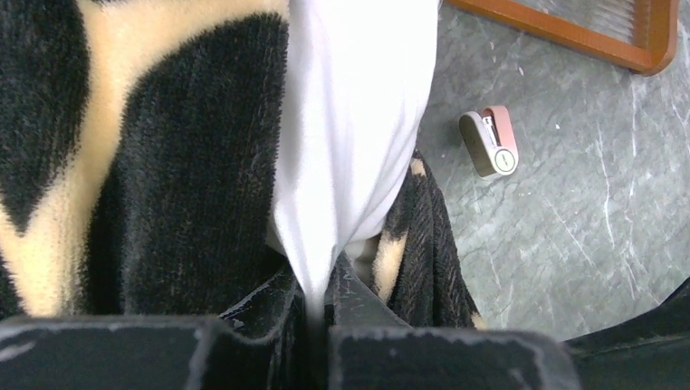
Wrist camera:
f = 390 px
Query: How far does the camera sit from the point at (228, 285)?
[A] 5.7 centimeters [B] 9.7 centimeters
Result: [B]
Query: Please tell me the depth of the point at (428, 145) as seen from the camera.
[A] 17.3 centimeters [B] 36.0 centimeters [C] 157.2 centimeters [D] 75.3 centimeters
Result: [B]
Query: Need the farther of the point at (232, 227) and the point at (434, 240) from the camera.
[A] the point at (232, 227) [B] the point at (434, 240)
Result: [B]
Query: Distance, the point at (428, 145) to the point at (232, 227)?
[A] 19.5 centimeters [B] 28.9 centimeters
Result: [B]
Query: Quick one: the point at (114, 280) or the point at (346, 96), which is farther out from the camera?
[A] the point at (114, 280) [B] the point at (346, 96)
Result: [B]
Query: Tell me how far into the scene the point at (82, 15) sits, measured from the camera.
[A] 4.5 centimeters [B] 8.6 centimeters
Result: [B]
